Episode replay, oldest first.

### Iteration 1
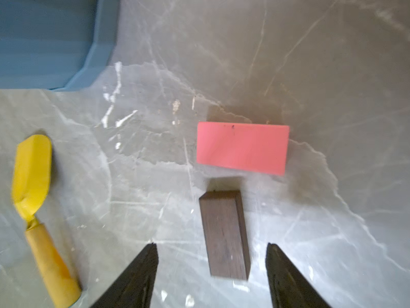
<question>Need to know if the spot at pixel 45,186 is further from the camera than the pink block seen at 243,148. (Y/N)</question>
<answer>Y</answer>
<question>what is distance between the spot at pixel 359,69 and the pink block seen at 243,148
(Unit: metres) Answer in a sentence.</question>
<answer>Measured point to point, the spot at pixel 359,69 and the pink block seen at 243,148 are 0.078 m apart.</answer>
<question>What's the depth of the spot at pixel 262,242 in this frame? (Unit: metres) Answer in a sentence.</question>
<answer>Seen from the camera, the spot at pixel 262,242 lies at a depth of 0.132 m.</answer>
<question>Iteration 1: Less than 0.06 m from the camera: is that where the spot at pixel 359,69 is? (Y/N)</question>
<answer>N</answer>

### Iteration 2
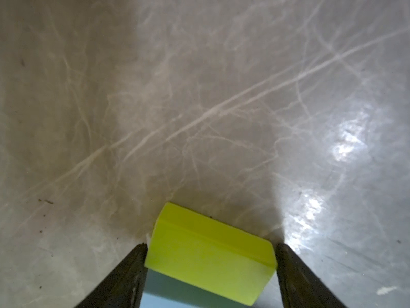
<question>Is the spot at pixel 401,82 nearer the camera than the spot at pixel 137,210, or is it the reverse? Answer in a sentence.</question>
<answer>Comparing the spot at pixel 401,82 with the spot at pixel 137,210, the nearer to the camera is the spot at pixel 401,82.</answer>
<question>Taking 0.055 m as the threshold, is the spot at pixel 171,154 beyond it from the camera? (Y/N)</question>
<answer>Y</answer>
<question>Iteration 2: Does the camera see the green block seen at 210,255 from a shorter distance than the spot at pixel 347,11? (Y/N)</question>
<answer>N</answer>
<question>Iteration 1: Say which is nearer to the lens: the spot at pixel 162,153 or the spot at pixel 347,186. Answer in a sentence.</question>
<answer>Weighing the spot at pixel 162,153 against the spot at pixel 347,186 for camera distance, the nearer is the spot at pixel 347,186.</answer>
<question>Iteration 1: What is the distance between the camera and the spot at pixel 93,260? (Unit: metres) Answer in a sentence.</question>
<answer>From where the picture was taken, the spot at pixel 93,260 is about 0.213 m away.</answer>
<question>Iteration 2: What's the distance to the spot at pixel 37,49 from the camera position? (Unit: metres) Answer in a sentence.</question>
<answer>The estimated depth of the spot at pixel 37,49 from the camera is 0.080 m.</answer>
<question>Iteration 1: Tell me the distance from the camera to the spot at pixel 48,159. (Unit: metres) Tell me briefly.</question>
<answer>The depth of the spot at pixel 48,159 is 0.206 m.</answer>
